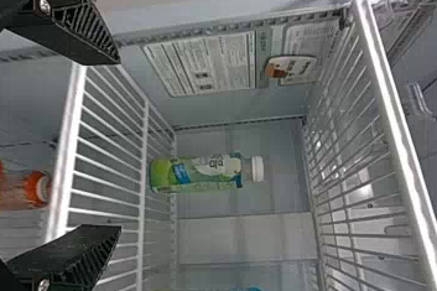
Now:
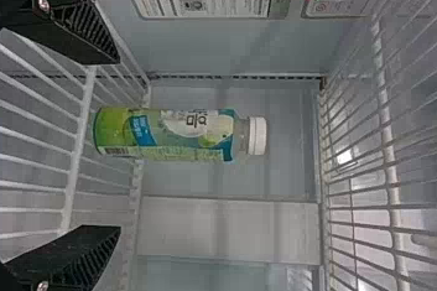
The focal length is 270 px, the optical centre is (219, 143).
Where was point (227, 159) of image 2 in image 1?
[239, 186]
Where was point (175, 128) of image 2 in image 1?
[203, 170]
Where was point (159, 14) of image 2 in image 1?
[183, 93]
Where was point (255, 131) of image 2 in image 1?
[256, 166]
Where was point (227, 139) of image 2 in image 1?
[237, 174]
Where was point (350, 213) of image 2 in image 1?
[330, 215]
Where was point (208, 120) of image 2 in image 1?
[224, 163]
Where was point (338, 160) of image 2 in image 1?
[321, 177]
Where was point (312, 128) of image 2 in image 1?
[301, 154]
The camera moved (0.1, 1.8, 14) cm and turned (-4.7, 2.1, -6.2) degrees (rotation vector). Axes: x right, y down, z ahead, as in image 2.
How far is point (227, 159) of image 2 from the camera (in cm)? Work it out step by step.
Same point in image 1: (239, 186)
Lens distortion: small
Without the rotation = (239, 186) rotated by (4.7, -2.1, 6.2) degrees = (225, 165)
Disparity in y = 165 - 159 = 6 px, too small to triangulate
Depth by eye ≈ 28.1 cm
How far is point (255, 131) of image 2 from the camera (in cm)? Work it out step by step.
Same point in image 1: (256, 166)
Lens distortion: small
Without the rotation = (256, 166) rotated by (4.7, -2.1, 6.2) degrees = (244, 147)
Disparity in y = 147 - 131 = 16 px
Pixels from centre = 147 - 143 = 4 px
Depth = (focal length · move down - pixels from centre · move ahead) / disparity = (270 · 1.8 - 4 · 14) / 16 = (486 - 56) / 16 = 430 / 16 = 26.9 cm
